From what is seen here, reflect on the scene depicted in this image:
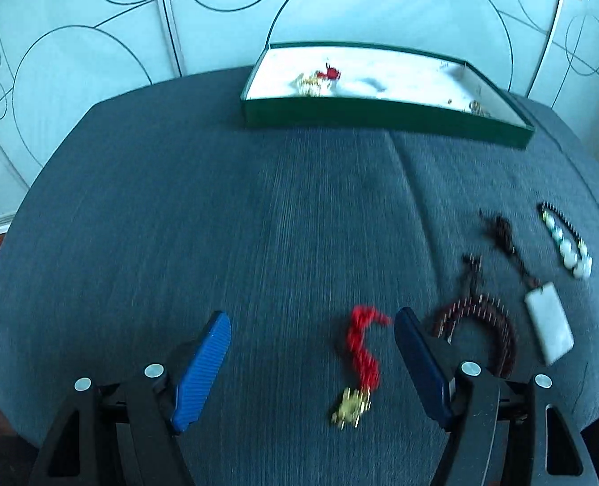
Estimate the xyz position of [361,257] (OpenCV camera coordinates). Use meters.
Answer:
(0.039, 0.009, 0.167)

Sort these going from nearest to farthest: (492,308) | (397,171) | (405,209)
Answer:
1. (492,308)
2. (405,209)
3. (397,171)

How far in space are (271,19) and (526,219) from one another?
1.466ft

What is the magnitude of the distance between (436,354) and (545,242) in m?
0.19

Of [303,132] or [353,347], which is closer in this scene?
[353,347]

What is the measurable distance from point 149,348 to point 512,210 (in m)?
0.30

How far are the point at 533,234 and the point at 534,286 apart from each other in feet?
0.18

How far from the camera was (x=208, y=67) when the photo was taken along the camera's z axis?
397mm

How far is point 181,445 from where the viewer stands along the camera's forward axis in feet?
0.35

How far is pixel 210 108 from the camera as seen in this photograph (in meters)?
0.29

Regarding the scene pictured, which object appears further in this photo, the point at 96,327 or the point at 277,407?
the point at 96,327

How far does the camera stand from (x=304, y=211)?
0.19 meters

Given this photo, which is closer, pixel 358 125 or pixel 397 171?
pixel 397 171

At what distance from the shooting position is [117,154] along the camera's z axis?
255 mm

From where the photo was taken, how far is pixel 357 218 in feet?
0.60

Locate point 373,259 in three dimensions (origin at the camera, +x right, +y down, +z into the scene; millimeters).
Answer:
(46, 10, 166)

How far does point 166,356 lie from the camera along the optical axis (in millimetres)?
138

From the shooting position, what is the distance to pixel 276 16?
1.075ft

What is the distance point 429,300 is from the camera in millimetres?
148

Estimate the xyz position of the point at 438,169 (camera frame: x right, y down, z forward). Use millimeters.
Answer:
(121, -65, 211)

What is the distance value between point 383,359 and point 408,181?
0.458ft

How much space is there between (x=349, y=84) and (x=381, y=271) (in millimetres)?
263

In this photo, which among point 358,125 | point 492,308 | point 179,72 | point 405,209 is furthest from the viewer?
point 179,72
